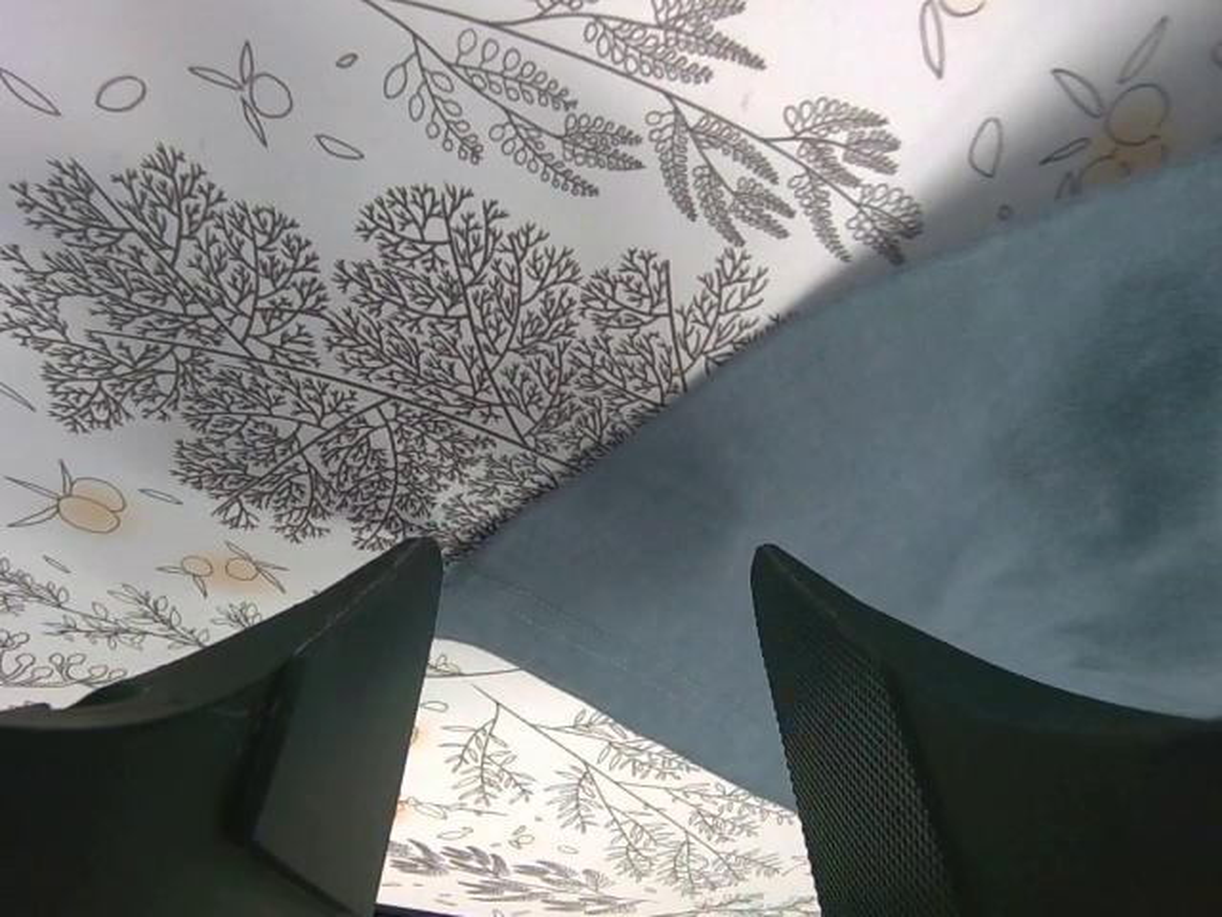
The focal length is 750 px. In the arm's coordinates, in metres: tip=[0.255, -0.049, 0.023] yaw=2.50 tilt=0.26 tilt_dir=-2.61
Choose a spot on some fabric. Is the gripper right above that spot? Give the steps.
Fabric: at (982, 440)
Where the gripper would land: (584, 523)
Gap right in the image ≈ 0.080 m
Gap up in the image ≈ 0.018 m
Image right, in the arm's axes = (cos(yaw), sin(yaw)) = (cos(2.50), sin(2.50)) = (-0.801, 0.598)
Image up, in the arm's axes = (-sin(yaw), cos(yaw)) = (-0.598, -0.801)
Move = gap right * image right + gap up * image up = 0.080 * (-0.801, 0.598) + 0.018 * (-0.598, -0.801) = (-0.075, 0.033) m
Goal = tip + move = (0.255, -0.049) + (-0.075, 0.033) = (0.180, -0.016) m
Length of the move = sqrt((-0.075)^2 + 0.033^2) = 0.082 m
Lined up (within 0.02 m)? 0.082 >= 0.02, so no
